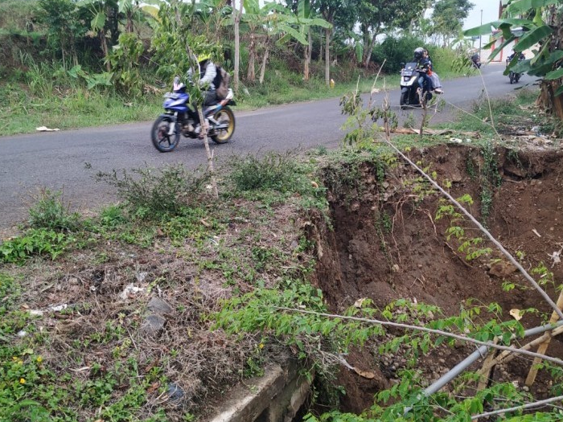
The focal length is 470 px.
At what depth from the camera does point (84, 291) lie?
329 centimetres

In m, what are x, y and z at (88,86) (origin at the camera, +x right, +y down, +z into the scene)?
(-5.10, -3.28, 12.30)

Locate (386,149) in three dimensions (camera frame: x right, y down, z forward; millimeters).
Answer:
(1397, -815, 6321)

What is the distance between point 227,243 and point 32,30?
42.0ft

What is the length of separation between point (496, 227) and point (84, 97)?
9.89m

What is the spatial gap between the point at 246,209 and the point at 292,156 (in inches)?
71.7

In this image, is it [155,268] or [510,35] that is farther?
[510,35]

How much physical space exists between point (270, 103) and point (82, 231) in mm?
11354

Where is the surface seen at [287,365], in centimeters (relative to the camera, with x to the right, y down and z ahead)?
(4, 103, 313)

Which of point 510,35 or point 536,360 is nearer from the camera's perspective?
point 536,360

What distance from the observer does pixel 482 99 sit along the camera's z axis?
12169 mm

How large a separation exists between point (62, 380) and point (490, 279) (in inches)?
233

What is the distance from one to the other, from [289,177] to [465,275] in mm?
3144

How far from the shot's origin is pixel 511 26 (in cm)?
795

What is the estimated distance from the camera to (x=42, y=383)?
255 centimetres

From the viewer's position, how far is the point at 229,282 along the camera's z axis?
3554mm

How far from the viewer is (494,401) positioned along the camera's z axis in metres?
2.54

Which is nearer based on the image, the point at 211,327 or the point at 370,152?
the point at 211,327

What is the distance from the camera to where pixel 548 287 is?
21.4 ft

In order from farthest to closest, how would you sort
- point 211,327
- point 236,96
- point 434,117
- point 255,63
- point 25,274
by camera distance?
point 255,63, point 236,96, point 434,117, point 25,274, point 211,327

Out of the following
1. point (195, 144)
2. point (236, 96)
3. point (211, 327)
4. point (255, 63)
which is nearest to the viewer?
point (211, 327)

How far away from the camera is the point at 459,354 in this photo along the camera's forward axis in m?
5.52

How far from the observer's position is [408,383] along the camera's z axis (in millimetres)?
2269
